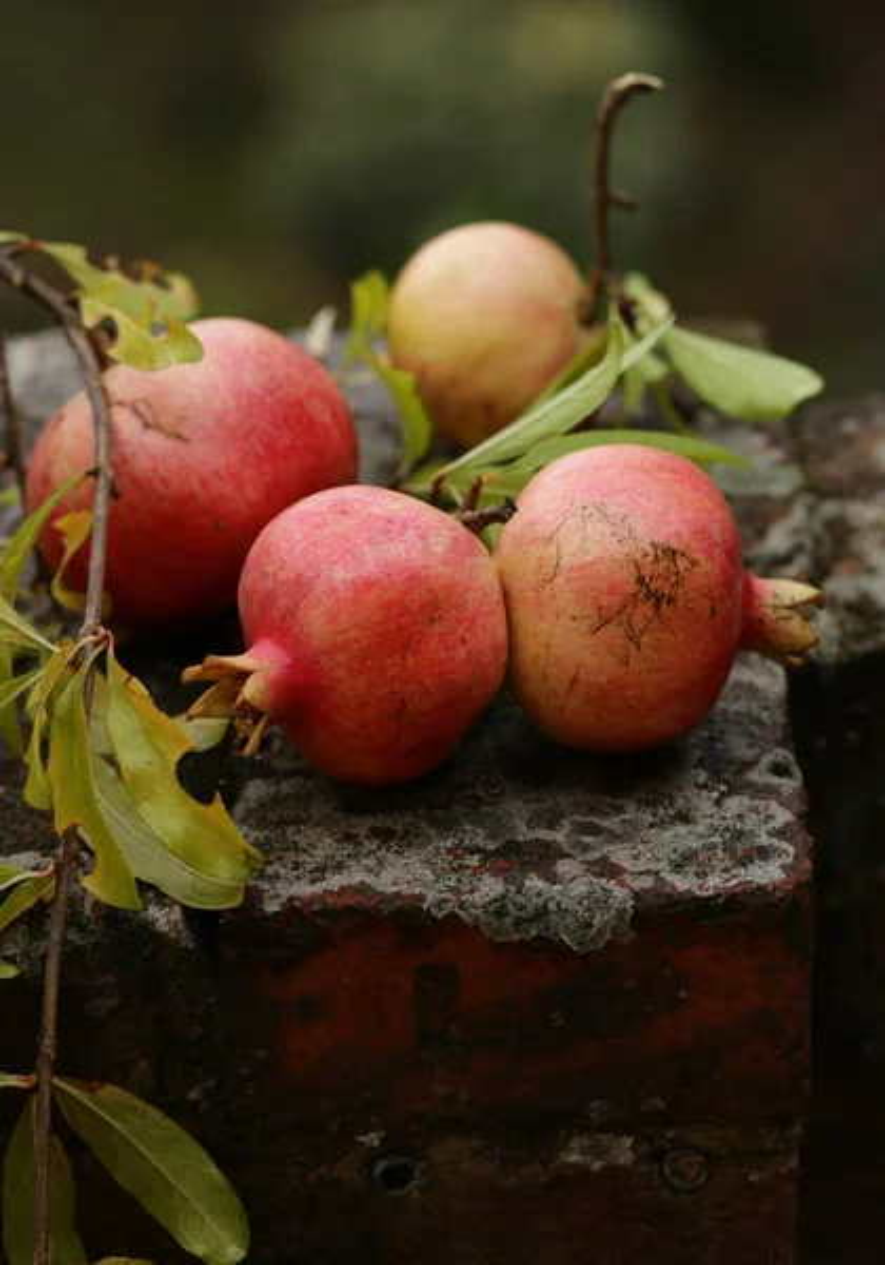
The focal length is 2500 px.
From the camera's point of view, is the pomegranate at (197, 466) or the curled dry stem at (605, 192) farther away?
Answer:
Comparing the pomegranate at (197, 466) and the curled dry stem at (605, 192), the more distant object is the curled dry stem.
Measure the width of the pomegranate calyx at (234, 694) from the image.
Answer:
The pomegranate calyx at (234, 694) is roughly 25 mm across.
